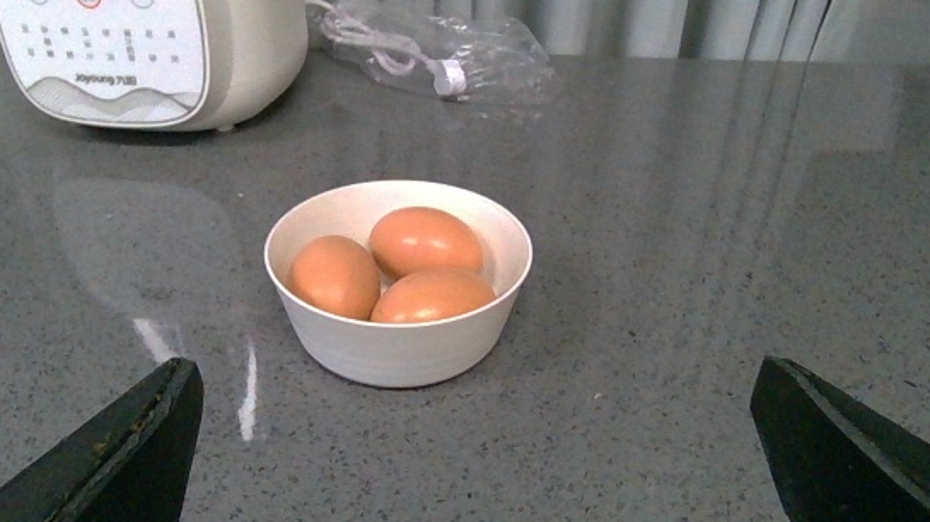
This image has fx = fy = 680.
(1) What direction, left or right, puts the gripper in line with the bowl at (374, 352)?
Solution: Left
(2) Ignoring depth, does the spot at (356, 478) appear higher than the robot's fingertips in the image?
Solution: No
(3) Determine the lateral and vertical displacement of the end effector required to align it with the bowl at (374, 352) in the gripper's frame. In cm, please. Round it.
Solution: Left: 2 centimetres, then down: 11 centimetres
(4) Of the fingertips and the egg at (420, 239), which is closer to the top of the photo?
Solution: The egg at (420, 239)
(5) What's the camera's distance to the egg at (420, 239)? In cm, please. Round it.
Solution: 32 centimetres
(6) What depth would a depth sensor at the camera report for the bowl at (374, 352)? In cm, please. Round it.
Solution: 26 centimetres
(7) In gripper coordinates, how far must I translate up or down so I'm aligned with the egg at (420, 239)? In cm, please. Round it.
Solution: Down: 10 centimetres
